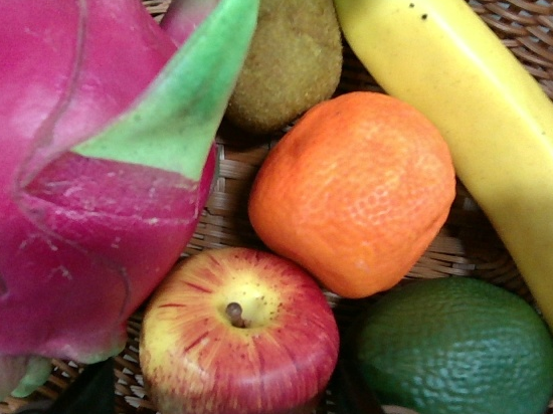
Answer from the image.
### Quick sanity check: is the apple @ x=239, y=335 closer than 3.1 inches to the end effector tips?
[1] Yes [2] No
1

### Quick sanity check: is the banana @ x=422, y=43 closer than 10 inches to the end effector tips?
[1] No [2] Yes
2

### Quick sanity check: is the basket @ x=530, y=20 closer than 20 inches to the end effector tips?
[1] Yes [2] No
1

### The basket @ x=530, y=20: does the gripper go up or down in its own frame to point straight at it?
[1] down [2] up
2

